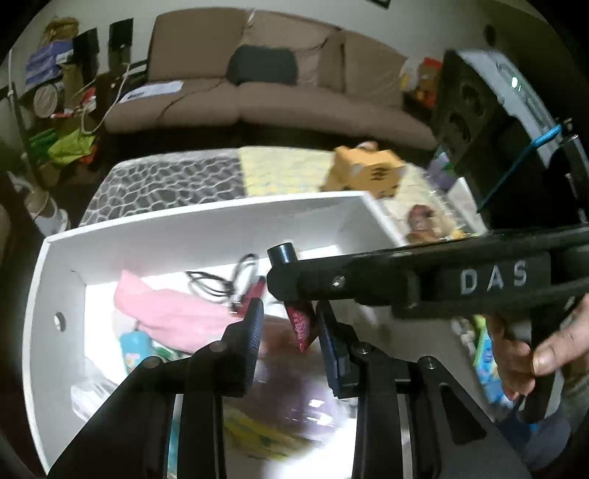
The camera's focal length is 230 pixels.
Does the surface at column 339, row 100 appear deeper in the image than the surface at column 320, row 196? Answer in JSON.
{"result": true}
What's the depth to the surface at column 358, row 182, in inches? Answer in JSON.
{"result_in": 13.6}
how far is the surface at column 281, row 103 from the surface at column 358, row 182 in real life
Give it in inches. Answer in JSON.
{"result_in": 28.8}
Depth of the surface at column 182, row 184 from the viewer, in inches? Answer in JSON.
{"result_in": 14.7}
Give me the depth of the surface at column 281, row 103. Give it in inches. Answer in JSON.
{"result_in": 33.4}
